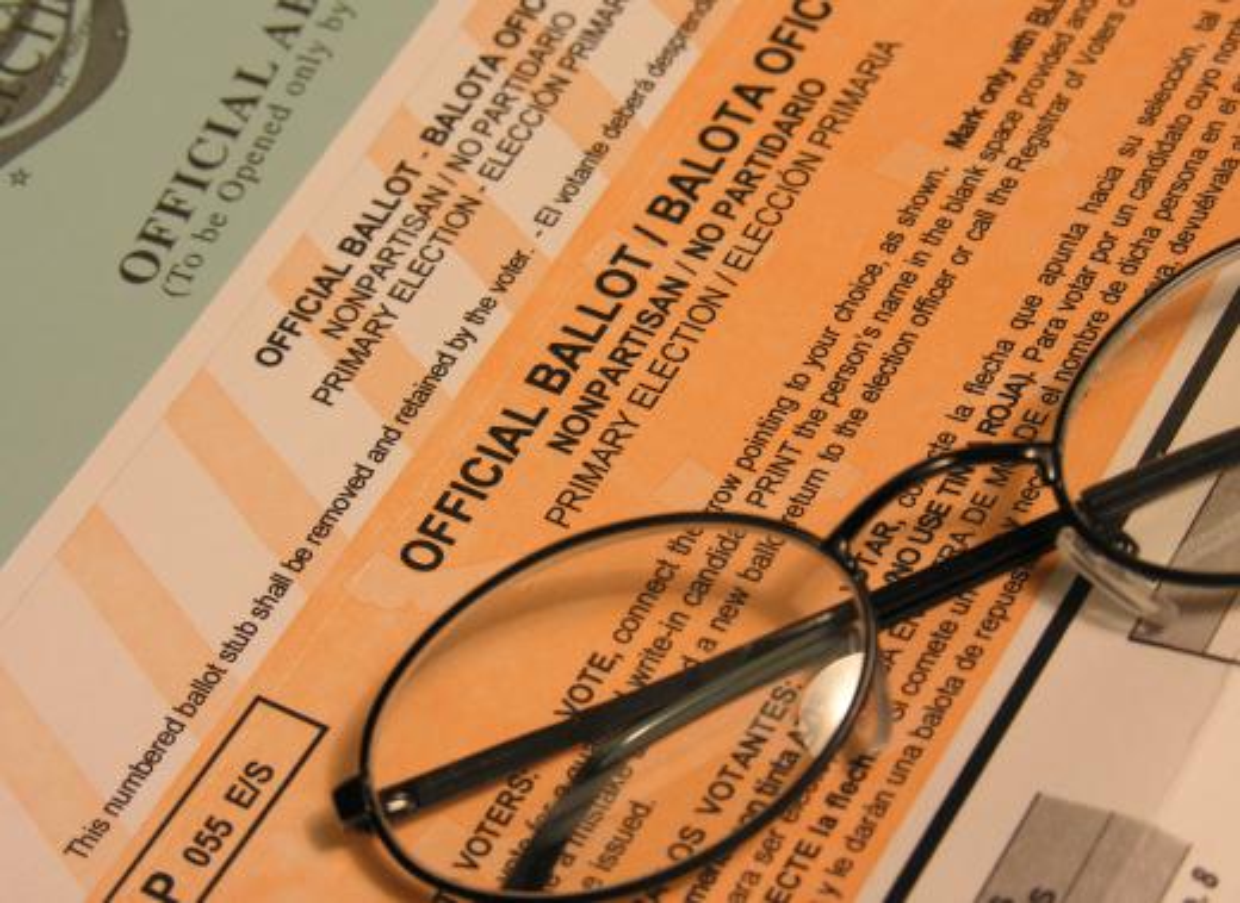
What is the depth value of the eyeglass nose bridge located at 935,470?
22.1 cm

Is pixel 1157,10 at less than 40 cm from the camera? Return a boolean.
True

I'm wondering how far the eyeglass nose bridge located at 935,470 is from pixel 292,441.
5.8 cm

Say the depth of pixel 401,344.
24.0 cm

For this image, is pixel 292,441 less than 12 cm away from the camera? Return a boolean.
False

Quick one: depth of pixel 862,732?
21.5 cm

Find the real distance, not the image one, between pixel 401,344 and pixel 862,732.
5.7 cm

